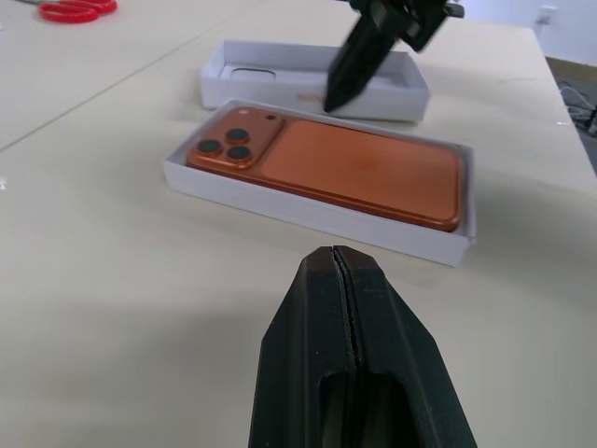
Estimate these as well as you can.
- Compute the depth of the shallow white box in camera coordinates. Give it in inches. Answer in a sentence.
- Its depth is about 8.1 in.
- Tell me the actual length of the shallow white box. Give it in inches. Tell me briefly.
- Around 6.9 in long.
